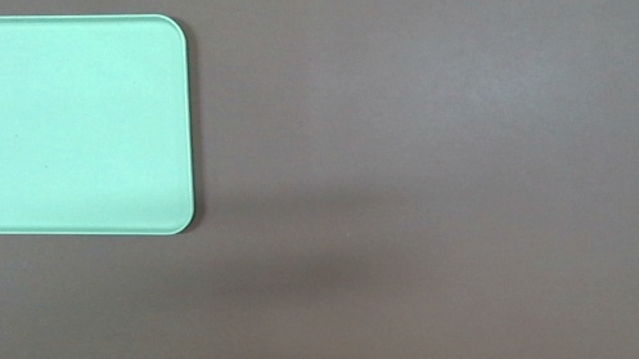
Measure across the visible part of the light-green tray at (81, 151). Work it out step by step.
Physical size: about 26.7 cm
Edges: (81, 17), (81, 233)
Apparent size = 233 - 17 = 216 px
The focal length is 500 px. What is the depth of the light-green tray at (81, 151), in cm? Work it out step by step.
Distance from the camera = focal length * physical size / apparent size = 500 * 26.7 / 216 = 61.8 cm
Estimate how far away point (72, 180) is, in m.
0.620
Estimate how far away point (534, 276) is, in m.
0.613
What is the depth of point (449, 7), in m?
0.579
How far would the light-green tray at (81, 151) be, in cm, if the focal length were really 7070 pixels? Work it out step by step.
Distance from the camera = focal length * physical size / apparent size = 7070 * 26.7 / 216 = 873.9 cm
